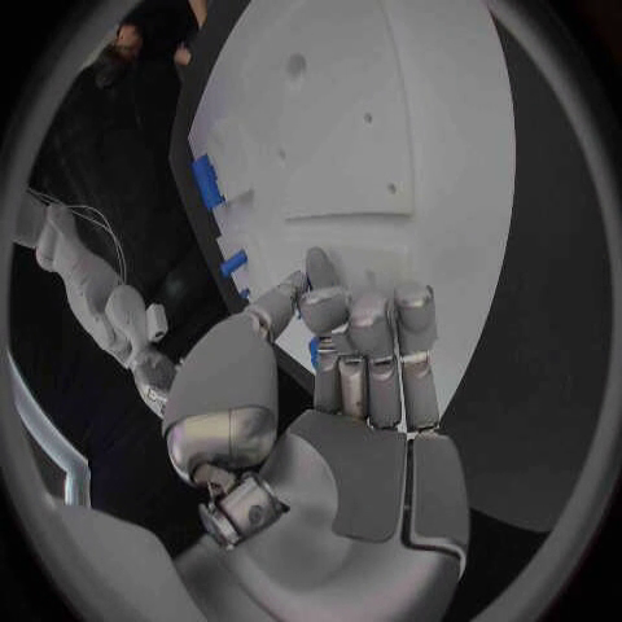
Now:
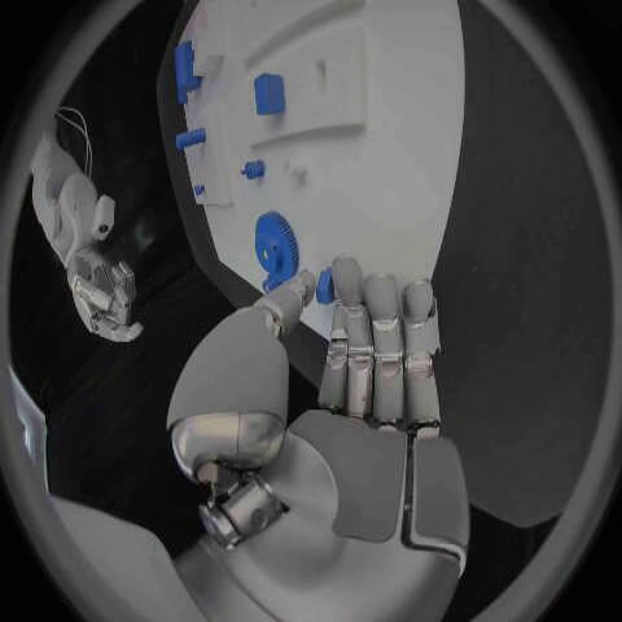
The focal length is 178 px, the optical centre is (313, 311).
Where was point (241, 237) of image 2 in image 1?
[291, 334]
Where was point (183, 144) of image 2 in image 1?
[229, 270]
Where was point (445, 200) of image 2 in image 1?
[458, 375]
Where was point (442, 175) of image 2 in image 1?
[458, 363]
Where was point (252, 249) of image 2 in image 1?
[303, 346]
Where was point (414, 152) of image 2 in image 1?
[440, 348]
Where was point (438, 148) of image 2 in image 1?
[458, 349]
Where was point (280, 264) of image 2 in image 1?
hidden
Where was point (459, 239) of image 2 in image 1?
[467, 386]
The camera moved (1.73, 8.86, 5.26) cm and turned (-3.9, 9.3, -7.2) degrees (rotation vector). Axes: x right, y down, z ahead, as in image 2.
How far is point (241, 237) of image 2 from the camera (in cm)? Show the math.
Same point in image 1: (291, 334)
Lens distortion: too large to triangulate
Depth ≈ 23.7 cm
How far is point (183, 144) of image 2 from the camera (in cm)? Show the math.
Same point in image 1: (229, 270)
Lens distortion: too large to triangulate
Depth ≈ 13.9 cm
